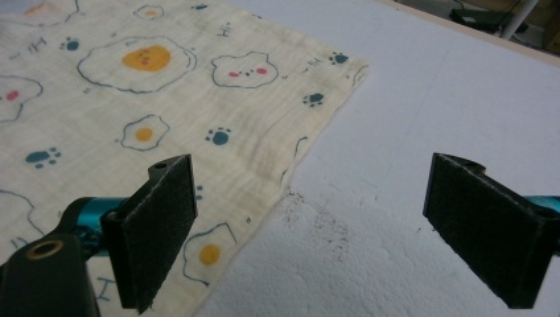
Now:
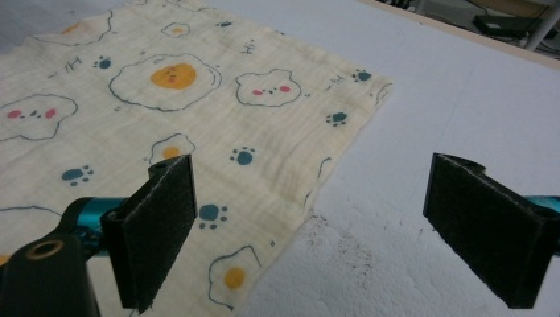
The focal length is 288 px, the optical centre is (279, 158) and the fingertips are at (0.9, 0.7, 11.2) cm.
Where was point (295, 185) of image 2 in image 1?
[271, 164]
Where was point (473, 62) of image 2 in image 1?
[447, 46]
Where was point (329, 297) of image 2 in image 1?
[305, 271]
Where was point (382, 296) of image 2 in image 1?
[357, 268]
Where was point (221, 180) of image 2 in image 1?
[196, 160]
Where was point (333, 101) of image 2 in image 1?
[310, 83]
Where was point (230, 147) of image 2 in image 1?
[205, 127]
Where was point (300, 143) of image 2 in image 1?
[276, 123]
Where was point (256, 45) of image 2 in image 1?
[233, 28]
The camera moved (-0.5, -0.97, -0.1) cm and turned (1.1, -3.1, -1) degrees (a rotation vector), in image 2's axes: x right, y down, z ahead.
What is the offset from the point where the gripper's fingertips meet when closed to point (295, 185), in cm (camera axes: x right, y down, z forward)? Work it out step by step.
In image 1: (271, 164)
Lens distortion: small
Corrected for the turn = (271, 164) rotated by (-1.1, 3.1, 1) degrees = (286, 170)
Shift in y = 170 − 185 = -15 px
Pixels from centre = 170 − 158 = 12 px
Depth = (focal length × move down − pixels from centre × move ahead) ÷ shift = (288 × (-0.97) − 12 × (-0.1)) ÷ (-15) = (-279.36 − (-1.2)) ÷ (-15) = -278.16 ÷ (-15) = 18.5 cm
Right of the camera = (x − centre x) × depth ÷ focal length = (295 − 279) × 18.5 ÷ 288 = 1.0 cm
Down from the camera = (y − centre y) × depth ÷ focal length = (185 − 158) × 18.5 ÷ 288 = 1.7 cm
From the fingertips = (right, down, depth) − fingertips = (1.0, 1.7, 18.5) − (0.9, 0.7, 11.2) = (0.1, 1.0, 7.3) cm
Would the fingertips close on that exact spot? no
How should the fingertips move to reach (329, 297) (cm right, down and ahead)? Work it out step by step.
In image 1: (305, 271)
Lens distortion: small, but the shift is too small to rely on once the turn is undone
Depth by eye ≈ 13.6 cm
Right of the camera = (x − centre x) × depth ÷ focal length = (329 − 279) × 13.6 ÷ 288 = 2.4 cm
Down from the camera = (y − centre y) × depth ÷ focal length = (297 − 158) × 13.6 ÷ 288 = 6.6 cm
From the fingertips = (right, down, depth) − fingertips = (2.4, 6.6, 13.6) − (0.9, 0.7, 11.2) = (1.5, 5.9, 2.4) cm
Would the fingertips close on that exact spot? no
